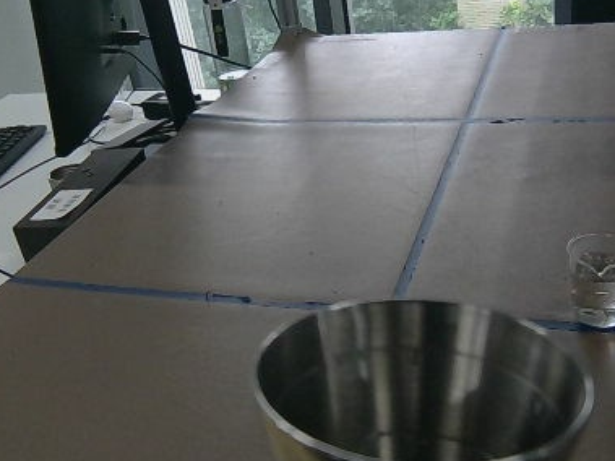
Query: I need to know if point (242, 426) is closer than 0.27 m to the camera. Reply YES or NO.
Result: NO
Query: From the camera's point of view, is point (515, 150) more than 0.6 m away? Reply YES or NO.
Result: YES
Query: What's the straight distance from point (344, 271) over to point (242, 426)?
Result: 0.199 m
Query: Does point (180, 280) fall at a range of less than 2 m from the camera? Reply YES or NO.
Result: YES
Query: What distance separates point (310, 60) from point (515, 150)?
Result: 0.513 m
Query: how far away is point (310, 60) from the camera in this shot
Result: 1.272 m
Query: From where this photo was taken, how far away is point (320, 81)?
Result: 1.172 m
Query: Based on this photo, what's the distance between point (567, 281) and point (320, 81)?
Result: 0.640 m
